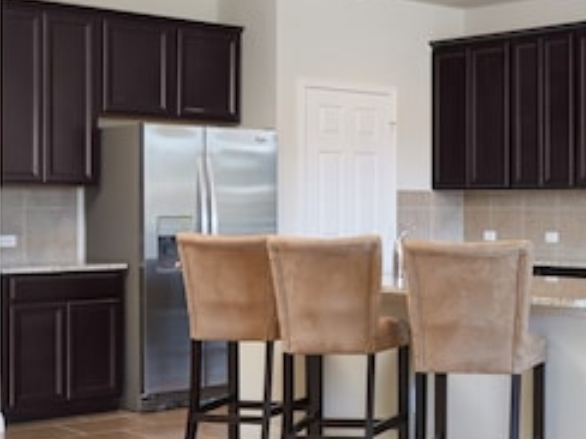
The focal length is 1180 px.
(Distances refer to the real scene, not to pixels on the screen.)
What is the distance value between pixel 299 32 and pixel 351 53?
1.58 feet

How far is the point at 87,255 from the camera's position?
7.84 metres

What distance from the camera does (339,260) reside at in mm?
4703

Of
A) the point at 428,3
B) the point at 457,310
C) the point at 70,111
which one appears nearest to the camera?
the point at 457,310

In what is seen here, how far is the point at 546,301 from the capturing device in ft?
14.4

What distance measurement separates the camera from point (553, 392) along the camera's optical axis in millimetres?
4607

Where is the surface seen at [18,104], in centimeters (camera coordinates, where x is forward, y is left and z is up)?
(732, 160, 68)

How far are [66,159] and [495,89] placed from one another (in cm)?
300

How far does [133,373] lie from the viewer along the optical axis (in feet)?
24.3

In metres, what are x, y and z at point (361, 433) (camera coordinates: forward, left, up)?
(5.59, -0.33, -1.02)

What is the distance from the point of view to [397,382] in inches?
207

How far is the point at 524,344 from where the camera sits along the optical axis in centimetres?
423

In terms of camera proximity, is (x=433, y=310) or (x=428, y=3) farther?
(x=428, y=3)

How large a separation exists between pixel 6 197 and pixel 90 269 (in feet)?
2.55

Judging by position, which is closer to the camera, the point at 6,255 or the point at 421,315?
the point at 421,315

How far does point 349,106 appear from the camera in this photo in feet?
27.4

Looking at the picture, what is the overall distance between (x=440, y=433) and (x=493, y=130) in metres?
4.31

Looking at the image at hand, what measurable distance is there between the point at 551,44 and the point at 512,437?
429cm

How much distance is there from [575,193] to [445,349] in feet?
13.9

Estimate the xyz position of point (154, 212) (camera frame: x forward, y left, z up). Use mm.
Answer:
(7324, 817, 41)

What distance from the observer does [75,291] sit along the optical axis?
7297mm

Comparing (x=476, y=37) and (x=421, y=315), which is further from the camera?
(x=476, y=37)

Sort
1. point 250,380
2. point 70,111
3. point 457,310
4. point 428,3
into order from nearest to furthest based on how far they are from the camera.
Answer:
point 457,310
point 250,380
point 70,111
point 428,3
